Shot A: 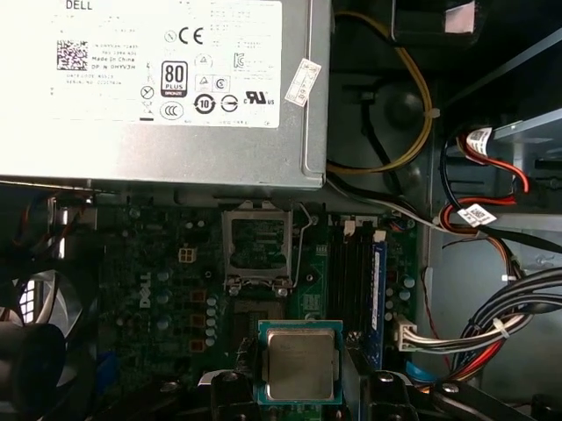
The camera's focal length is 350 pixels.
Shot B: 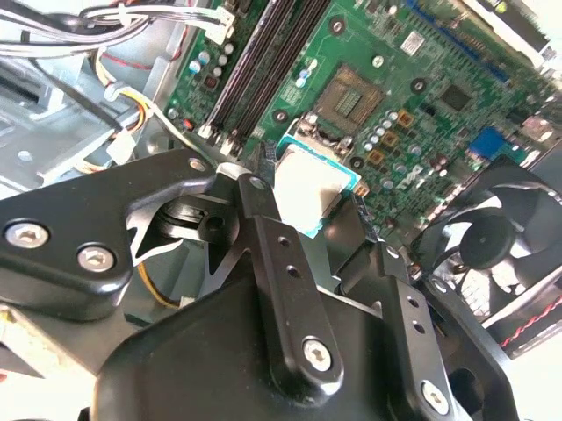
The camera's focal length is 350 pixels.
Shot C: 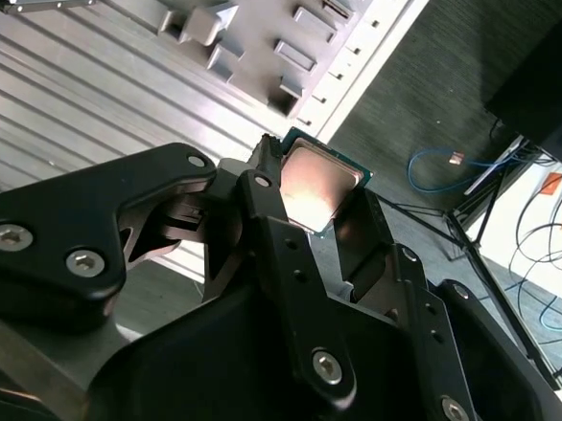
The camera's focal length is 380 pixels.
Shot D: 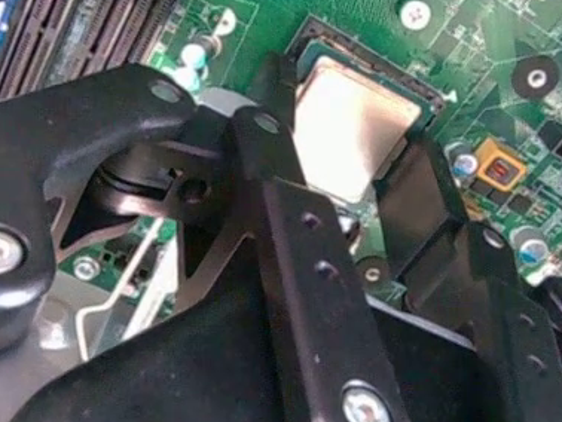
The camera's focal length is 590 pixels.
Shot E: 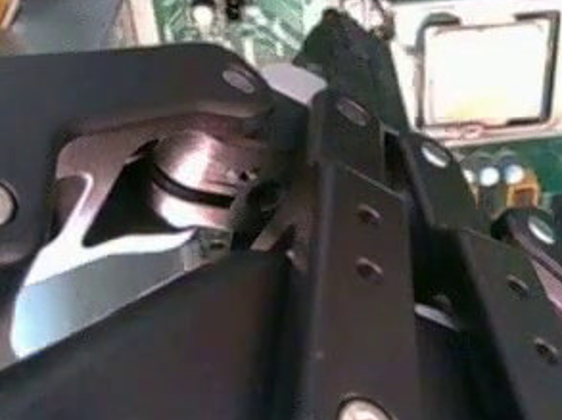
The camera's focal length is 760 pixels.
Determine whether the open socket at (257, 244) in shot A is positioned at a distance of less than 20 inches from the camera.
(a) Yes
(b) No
(a)
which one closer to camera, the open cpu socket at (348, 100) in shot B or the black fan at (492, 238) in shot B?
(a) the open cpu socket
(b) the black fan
(b)
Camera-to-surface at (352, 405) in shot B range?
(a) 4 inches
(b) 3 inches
(b)
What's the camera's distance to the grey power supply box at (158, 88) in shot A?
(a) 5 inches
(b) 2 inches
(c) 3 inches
(a)
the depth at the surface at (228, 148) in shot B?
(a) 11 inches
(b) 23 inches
(a)
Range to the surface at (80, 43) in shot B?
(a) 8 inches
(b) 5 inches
(a)
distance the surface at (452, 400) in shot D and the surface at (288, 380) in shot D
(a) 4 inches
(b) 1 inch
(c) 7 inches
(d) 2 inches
(b)
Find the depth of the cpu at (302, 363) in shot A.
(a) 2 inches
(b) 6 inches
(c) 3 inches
(b)
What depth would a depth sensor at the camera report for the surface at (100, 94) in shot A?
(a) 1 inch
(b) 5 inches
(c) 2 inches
(b)
